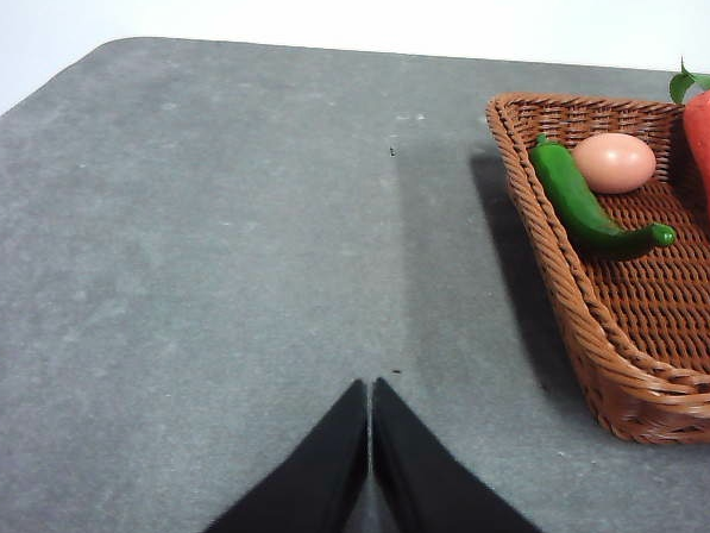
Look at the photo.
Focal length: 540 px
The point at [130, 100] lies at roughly 0.511 meters from the camera.
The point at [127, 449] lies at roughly 0.226 meters from the camera.
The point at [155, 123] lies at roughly 0.475 meters from the camera.
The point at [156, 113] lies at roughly 0.489 meters from the camera.
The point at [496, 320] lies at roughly 0.297 meters from the camera.
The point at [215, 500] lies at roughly 0.211 meters from the camera.
